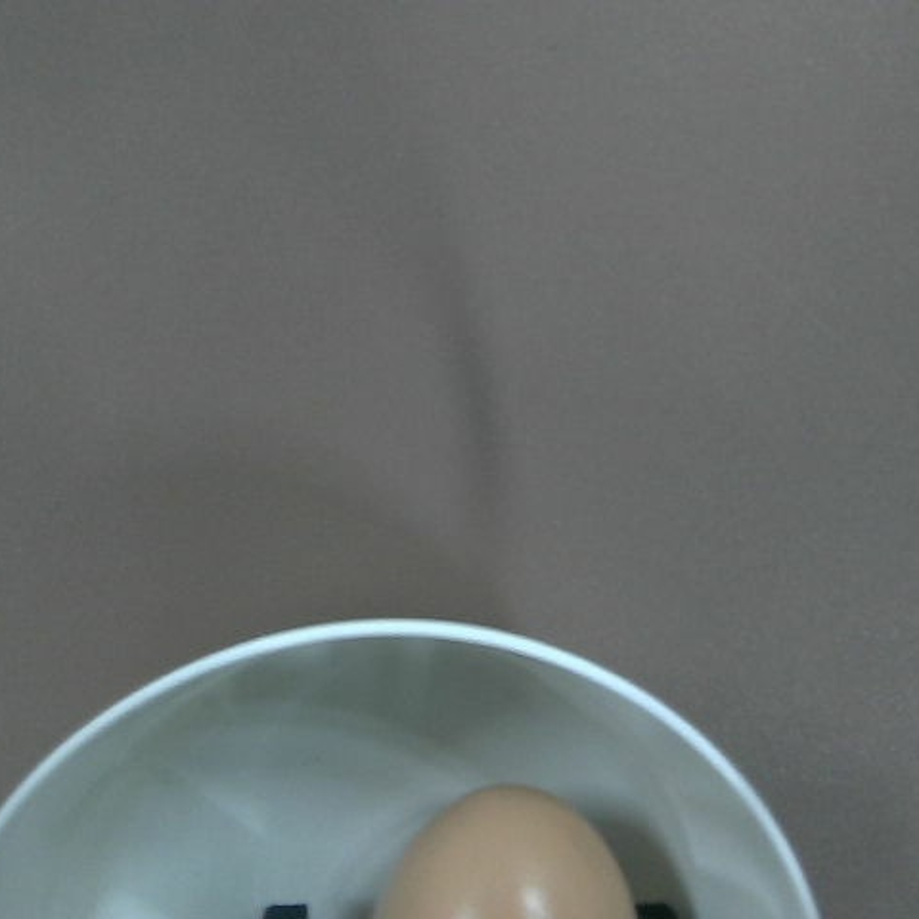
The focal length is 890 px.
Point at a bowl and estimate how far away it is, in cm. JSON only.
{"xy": [265, 776], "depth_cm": 15.5}
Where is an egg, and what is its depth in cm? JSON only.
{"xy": [508, 852], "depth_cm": 13.5}
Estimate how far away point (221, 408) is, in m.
0.161
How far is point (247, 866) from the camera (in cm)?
15.6
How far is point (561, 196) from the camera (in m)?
0.160
